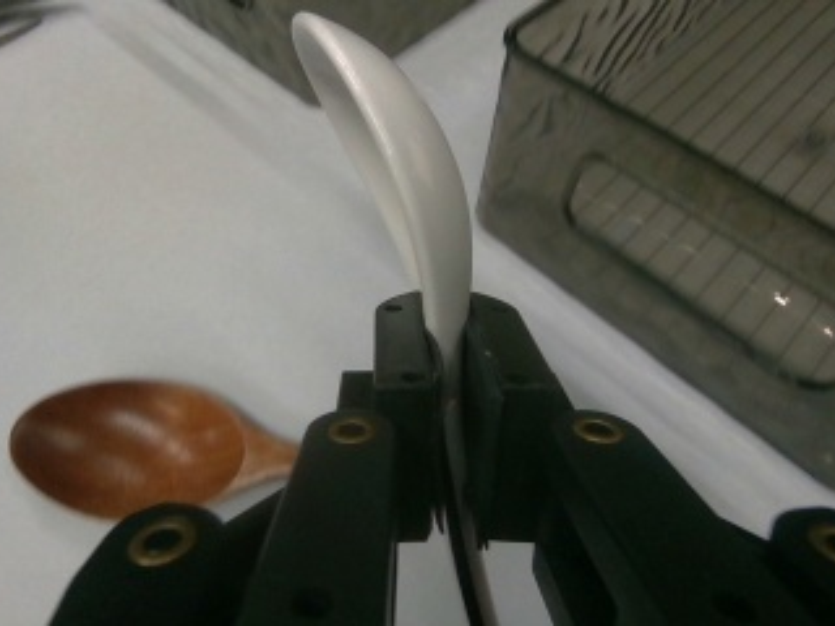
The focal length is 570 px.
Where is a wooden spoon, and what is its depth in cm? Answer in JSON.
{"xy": [126, 442], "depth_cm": 16.2}
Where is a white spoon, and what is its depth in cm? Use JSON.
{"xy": [408, 168], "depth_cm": 9.1}
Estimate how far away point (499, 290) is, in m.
0.202
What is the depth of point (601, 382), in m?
0.184
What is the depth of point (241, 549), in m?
0.060
